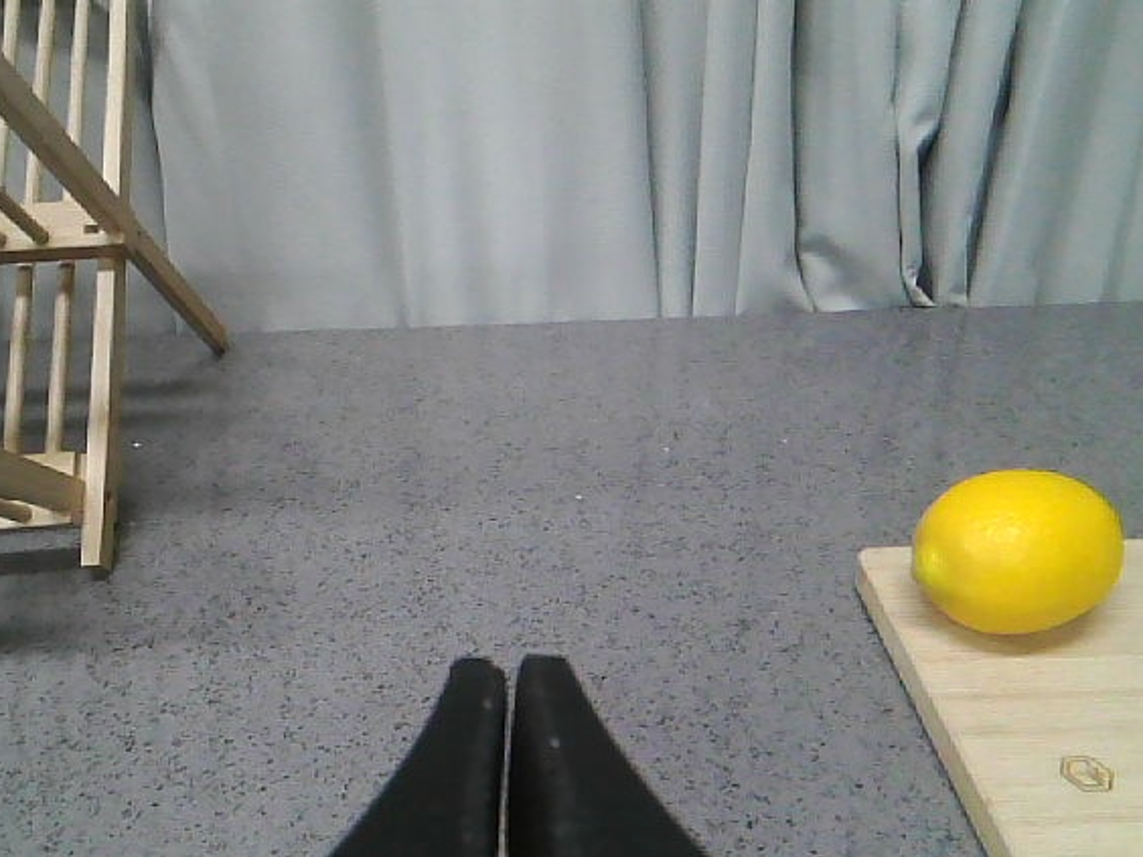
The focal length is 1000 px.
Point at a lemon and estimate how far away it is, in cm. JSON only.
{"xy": [1018, 552], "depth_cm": 38.8}
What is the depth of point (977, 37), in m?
0.657
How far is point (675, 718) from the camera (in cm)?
41.3
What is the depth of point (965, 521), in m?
0.401
